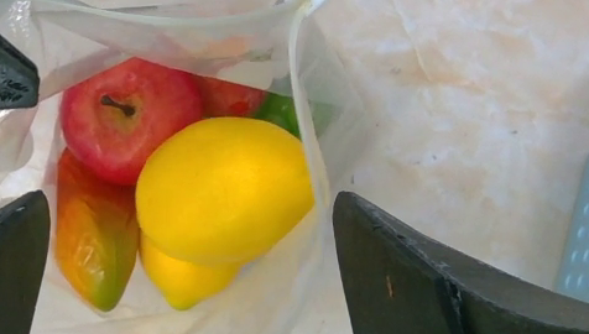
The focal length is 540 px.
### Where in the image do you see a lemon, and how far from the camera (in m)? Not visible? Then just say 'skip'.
225,192, 0.215 meters

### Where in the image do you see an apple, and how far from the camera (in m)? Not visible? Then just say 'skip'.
126,119, 0.260 meters

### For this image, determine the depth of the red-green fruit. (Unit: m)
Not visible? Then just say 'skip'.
0.252 meters

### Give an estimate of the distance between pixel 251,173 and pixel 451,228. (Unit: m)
0.199 meters

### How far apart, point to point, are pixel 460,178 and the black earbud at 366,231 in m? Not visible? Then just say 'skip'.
skip

